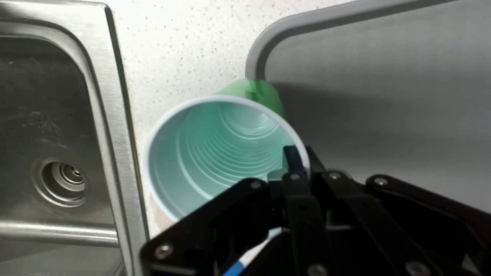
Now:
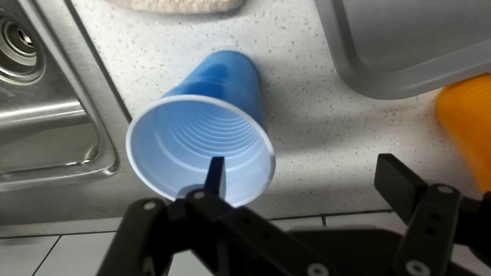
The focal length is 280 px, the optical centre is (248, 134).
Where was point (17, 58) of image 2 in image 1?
[64, 185]
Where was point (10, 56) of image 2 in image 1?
[59, 183]
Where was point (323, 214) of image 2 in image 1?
out of view
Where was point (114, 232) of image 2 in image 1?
out of view
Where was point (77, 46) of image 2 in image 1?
[139, 237]
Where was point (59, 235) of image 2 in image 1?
out of view
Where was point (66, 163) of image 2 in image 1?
out of view
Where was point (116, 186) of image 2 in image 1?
out of view
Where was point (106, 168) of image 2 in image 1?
out of view
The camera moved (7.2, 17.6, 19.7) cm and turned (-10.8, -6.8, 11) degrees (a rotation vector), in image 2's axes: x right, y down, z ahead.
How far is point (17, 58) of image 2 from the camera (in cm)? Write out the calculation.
Match in image 1: (64, 185)
Lens distortion: small
Corrected for the turn = (64, 185) rotated by (10.8, 6.8, -11) degrees = (119, 158)
Shift in x = 119 - 17 = 102 px
Pixels from centre = 119 - 248 = -129 px
Depth = (focal length * move right - pixels from centre * move ahead) / shift = (280 * 7.2 - (-129) * 19.7) / 102 = (2016 - (-2541.3)) / 102 = 4557.3 / 102 = 44.7 cm
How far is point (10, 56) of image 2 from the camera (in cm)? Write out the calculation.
Match in image 1: (59, 183)
Lens distortion: small
Corrected for the turn = (59, 183) rotated by (10.8, 6.8, -11) degrees = (114, 157)
Shift in x = 114 - 10 = 104 px
Pixels from centre = 114 - 248 = -134 px
Depth = (focal length * move right - pixels from centre * move ahead) / shift = (280 * 7.2 - (-134) * 19.7) / 104 = (2016 - (-2639.8)) / 104 = 4655.8 / 104 = 44.8 cm
